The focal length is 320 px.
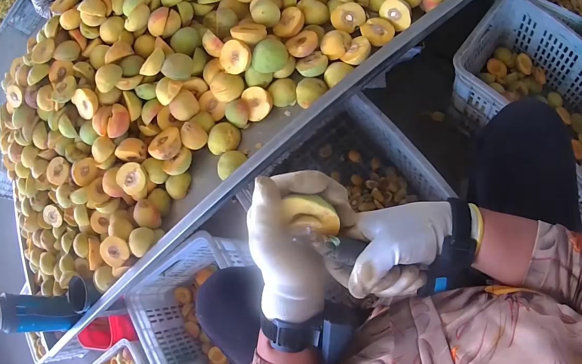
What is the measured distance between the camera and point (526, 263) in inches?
9.66

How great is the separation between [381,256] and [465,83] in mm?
548

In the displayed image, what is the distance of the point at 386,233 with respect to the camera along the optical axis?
282 millimetres

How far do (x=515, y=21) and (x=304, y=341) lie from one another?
942 mm

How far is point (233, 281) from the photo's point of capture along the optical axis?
1.444 feet

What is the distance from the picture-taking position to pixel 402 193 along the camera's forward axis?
833mm

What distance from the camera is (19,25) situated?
2.361 m

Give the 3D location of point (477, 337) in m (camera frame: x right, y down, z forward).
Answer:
(0.157, 0.124, 0.211)

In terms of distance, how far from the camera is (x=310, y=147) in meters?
0.965

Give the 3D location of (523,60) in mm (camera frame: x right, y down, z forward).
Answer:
(698, -376, 730)

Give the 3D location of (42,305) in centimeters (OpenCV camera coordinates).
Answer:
(-60.0, 28.8, 56.4)

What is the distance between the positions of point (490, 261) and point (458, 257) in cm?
3.6

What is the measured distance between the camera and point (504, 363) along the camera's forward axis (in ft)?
0.542

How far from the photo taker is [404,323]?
0.976ft

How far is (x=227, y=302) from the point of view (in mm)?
447

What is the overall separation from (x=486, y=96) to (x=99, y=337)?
137.9cm

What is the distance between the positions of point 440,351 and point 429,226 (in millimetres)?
114

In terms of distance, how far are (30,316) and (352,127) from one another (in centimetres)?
100.6
